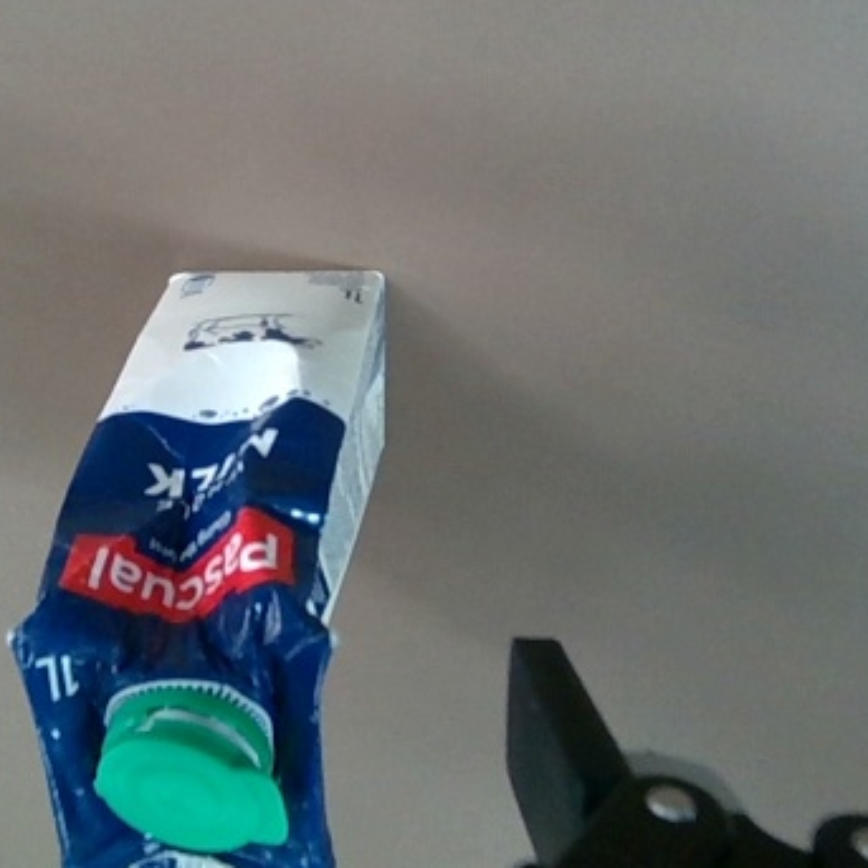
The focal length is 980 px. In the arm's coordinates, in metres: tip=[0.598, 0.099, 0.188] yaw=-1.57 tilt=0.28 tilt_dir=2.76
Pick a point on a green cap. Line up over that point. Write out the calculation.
Green cap: at (183, 768)
Where the gripper would land: (243, 601)
Offset right in the image ≈ -0.008 m
Offset up in the image ≈ -0.018 m
Image right, in the arm's axes = (cos(yaw), sin(yaw)) = (cos(-1.57), sin(-1.57)) = (0.001, -1.000)
Image up, in the arm's axes = (-sin(yaw), cos(yaw)) = (1.000, 0.001)
Move = offset right × image right + offset up × image up = -0.008 × (0.001, -1.000) + (-0.018) × (1.000, 0.001) = (-0.018, 0.008) m
New position = tip + move = (0.598, 0.099) + (-0.018, 0.008) = (0.580, 0.107) m
Distance to move = √((-0.018)² + 0.008²) = 0.01970 m
Lined up before moving (within 0.02 m)? 0.01970 < 0.02, so yes
